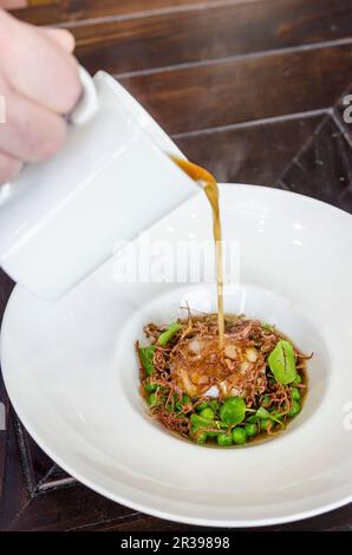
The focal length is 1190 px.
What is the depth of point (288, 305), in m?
0.83
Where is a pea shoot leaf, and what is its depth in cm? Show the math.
Location: (282, 363)
Edges: (281, 339), (285, 383)
Span in pixels = √((285 − 281)² + (383 − 339)²) = 44 px
Real span ≈ 3.0 cm
Depth = focal length × real span ÷ span in pixels = 1190 × 3.0 ÷ 44 = 81.1 cm
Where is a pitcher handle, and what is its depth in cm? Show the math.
Location: (85, 100)
Edges: (80, 124), (88, 72)
Span in pixels = √((88 − 80)² + (124 − 72)²) = 53 px
Real span ≈ 2.7 cm
Depth = focal length × real span ÷ span in pixels = 1190 × 2.7 ÷ 53 = 60.6 cm
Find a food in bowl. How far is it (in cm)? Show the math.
Location: (221, 379)
Edges: (139, 369), (306, 390)
Span in pixels = √((306 − 139)² + (390 − 369)²) = 168 px
Real span ≈ 11.4 cm
Depth = focal length × real span ÷ span in pixels = 1190 × 11.4 ÷ 168 = 80.8 cm
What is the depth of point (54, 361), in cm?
76.9
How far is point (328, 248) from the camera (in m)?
0.84
